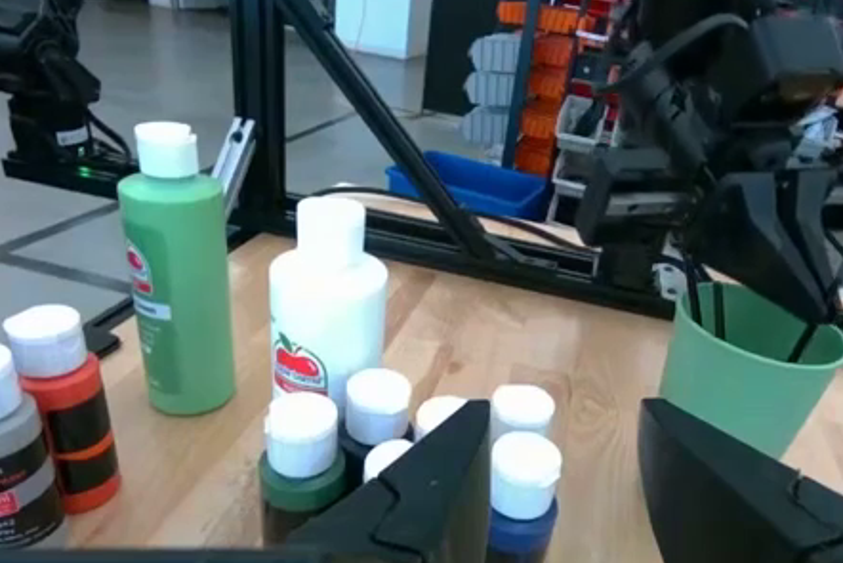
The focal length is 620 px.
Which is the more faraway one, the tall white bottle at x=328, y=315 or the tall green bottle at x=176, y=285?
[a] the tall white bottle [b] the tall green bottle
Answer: b
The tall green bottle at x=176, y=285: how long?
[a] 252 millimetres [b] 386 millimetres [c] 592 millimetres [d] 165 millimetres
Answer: d
